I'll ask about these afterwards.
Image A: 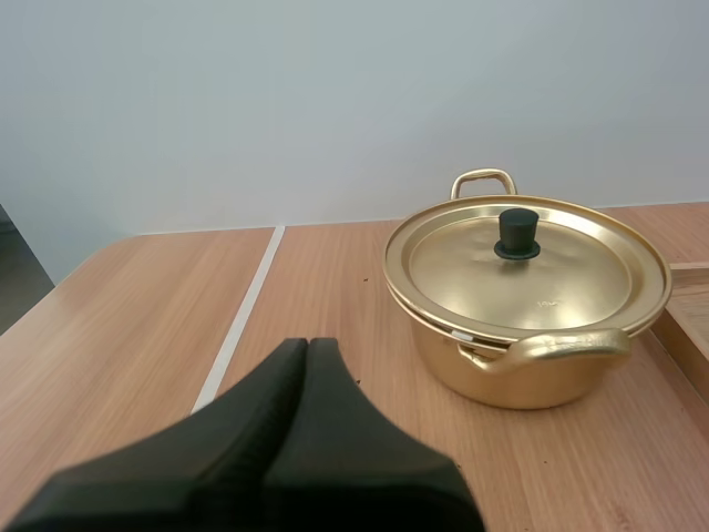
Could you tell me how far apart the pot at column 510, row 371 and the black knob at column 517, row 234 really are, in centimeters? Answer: 8.8
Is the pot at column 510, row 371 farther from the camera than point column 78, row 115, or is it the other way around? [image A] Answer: point column 78, row 115
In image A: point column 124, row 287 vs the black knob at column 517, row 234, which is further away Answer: point column 124, row 287
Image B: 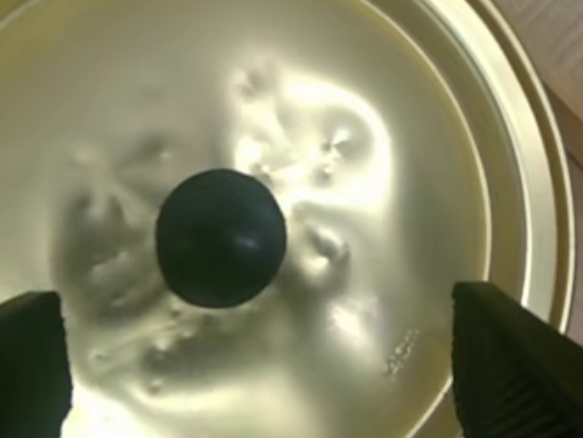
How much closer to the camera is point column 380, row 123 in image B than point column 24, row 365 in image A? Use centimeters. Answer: 19.1
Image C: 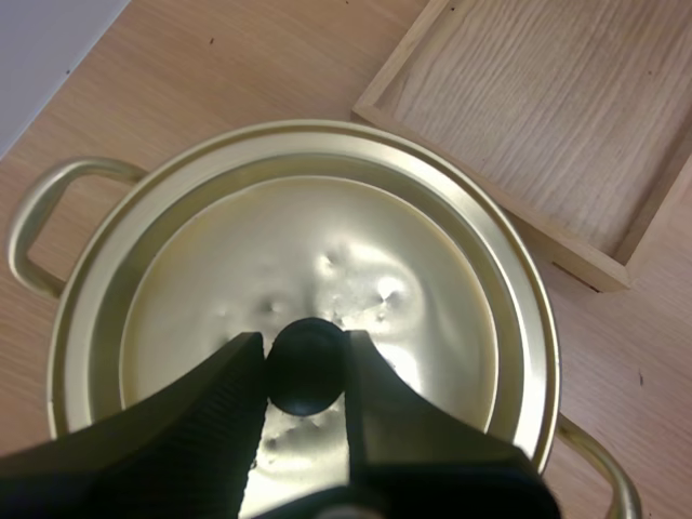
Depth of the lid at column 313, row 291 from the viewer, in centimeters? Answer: 14.7
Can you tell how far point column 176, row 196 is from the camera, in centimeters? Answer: 14.5
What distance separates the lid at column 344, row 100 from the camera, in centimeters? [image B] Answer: 15.7
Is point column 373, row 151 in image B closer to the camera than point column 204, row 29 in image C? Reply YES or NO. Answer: YES
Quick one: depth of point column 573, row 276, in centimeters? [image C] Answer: 22.3
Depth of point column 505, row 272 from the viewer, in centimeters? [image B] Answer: 16.7
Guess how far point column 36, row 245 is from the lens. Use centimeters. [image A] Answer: 55.0
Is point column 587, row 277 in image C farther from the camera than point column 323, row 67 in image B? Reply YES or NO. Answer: YES
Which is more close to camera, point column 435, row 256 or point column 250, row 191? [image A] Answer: point column 435, row 256
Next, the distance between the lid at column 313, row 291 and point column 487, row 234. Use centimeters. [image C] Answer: 6.5
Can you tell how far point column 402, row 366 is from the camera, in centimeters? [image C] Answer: 14.4
